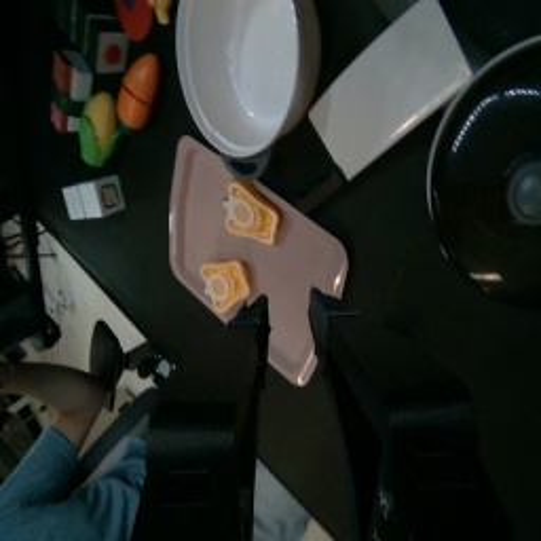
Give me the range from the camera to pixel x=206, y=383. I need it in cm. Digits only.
8.3
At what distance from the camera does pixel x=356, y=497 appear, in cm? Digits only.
10.2
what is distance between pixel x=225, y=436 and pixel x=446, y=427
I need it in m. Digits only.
0.048
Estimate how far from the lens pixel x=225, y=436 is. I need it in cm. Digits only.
7.2
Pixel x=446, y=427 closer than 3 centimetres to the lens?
nope
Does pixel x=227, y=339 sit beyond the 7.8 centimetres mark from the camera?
yep
